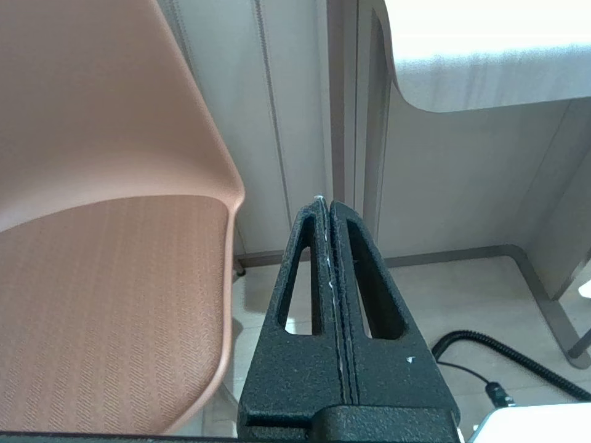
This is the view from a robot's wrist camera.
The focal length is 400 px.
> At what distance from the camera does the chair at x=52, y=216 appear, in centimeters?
52
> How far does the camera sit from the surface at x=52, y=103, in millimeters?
476
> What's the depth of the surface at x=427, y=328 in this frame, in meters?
1.01
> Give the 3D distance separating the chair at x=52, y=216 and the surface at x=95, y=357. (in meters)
0.22
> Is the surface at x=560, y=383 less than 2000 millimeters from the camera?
yes
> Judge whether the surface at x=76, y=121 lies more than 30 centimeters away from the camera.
yes
